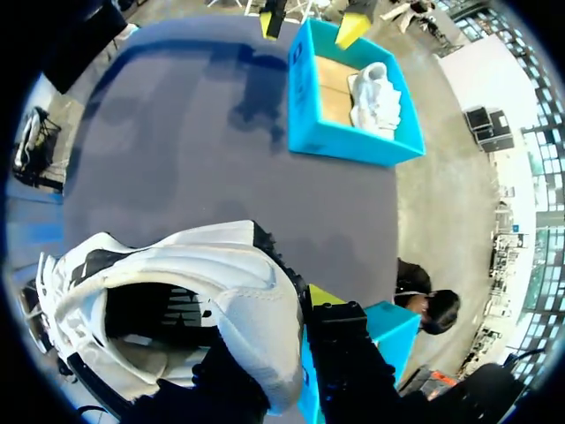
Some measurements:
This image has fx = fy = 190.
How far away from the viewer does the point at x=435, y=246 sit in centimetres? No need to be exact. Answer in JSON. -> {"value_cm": 180}
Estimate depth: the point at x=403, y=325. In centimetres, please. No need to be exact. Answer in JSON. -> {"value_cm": 33}
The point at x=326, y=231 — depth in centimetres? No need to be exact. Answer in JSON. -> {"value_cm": 42}
